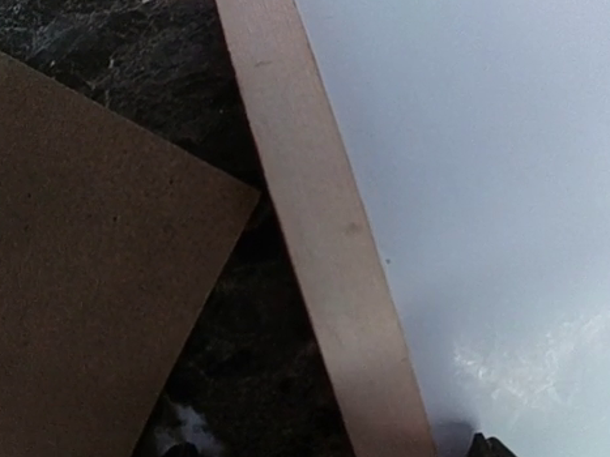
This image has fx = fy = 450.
In this photo, does the surface at (259,229) lie less than 20 cm from the point the shot was taken from? yes
The surface at (290,103) and the surface at (88,298): distance? Answer in a sentence. The surface at (88,298) lies at a distance from the surface at (290,103) of about 6.2 cm.
Tell me if the surface at (430,201) is beyond 5 cm from the camera. yes
How far into the scene is the surface at (201,250), counting from the camera? Answer in a sentence. In this image, the depth of the surface at (201,250) is roughly 9.5 cm.
is the surface at (490,139) further away than 18 cm from cam no
